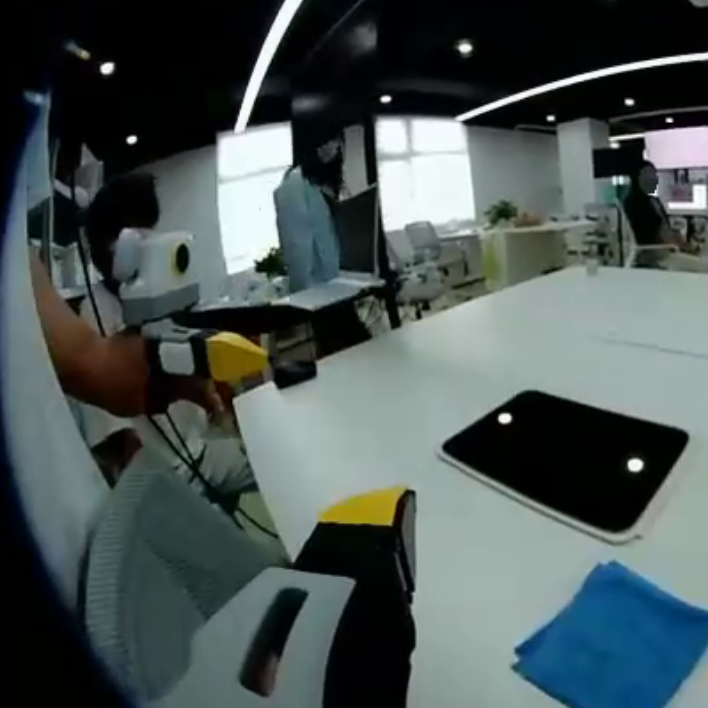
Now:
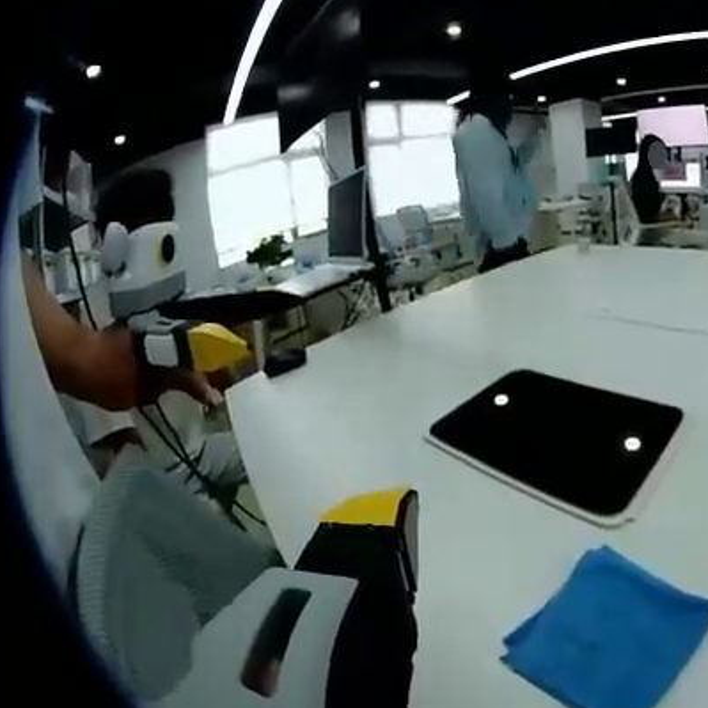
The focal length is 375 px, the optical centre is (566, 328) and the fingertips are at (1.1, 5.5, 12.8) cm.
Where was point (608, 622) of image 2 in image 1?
[616, 633]
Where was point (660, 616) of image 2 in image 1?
[666, 627]
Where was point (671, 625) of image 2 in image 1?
[676, 635]
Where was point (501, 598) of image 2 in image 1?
[510, 610]
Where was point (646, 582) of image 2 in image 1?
[653, 596]
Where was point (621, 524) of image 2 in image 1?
[629, 540]
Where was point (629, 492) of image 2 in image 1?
[636, 510]
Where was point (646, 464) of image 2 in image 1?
[653, 483]
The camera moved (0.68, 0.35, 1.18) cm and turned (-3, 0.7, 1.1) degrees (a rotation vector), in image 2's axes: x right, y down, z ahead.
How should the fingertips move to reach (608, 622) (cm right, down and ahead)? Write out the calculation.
Match in image 1: (616, 633)
Lens distortion: too large to triangulate
Estimated depth ≈ 17.1 cm
Right of the camera ≈ 2.5 cm
Down from the camera ≈ 17.4 cm
Offset = (right, down, depth) − fingertips = (2.5, 17.4, 17.1) − (1.1, 5.5, 12.8) = (1.4, 11.9, 4.3) cm
Would closing now pinch that exact spot? no
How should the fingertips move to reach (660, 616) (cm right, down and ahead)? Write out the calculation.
Match in image 1: (666, 627)
Lens distortion: too large to triangulate
Estimated depth ≈ 16.9 cm
Right of the camera ≈ 5.6 cm
Down from the camera ≈ 17.1 cm
Offset = (right, down, depth) − fingertips = (5.6, 17.1, 16.9) − (1.1, 5.5, 12.8) = (4.5, 11.6, 4.1) cm
Would closing now pinch that exact spot? no
